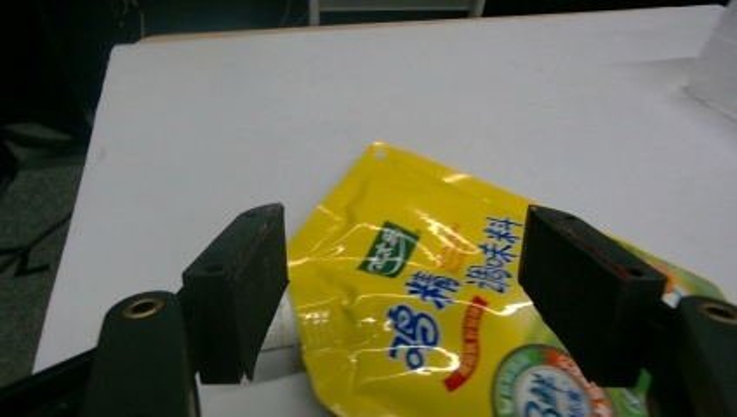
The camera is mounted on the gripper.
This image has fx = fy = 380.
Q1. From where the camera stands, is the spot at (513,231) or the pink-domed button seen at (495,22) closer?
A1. not found

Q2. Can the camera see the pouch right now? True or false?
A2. true

